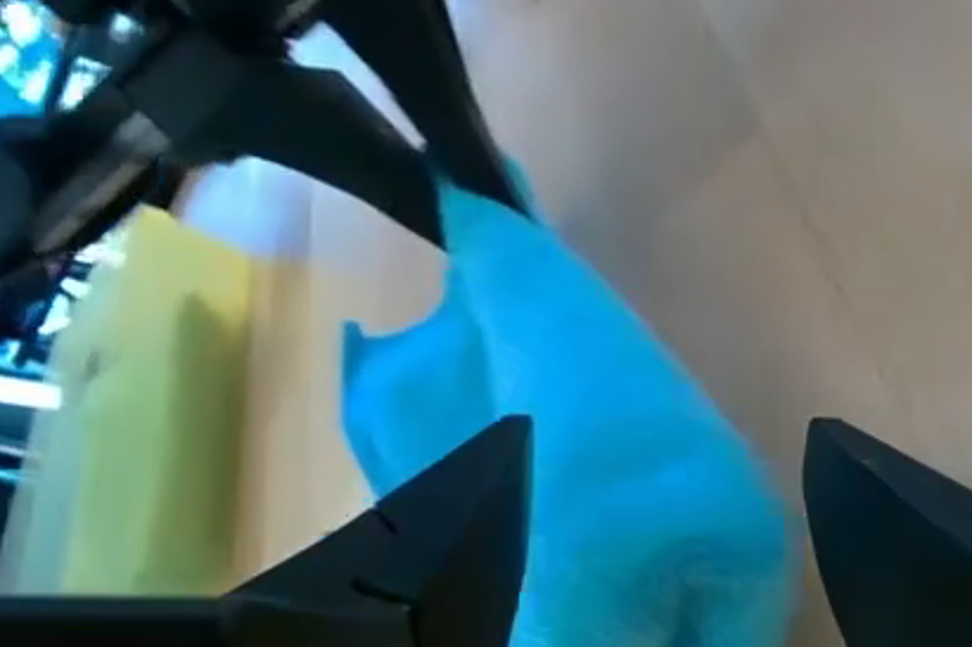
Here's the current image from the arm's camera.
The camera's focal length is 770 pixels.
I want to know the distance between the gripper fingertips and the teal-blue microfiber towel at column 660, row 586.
2.9 cm
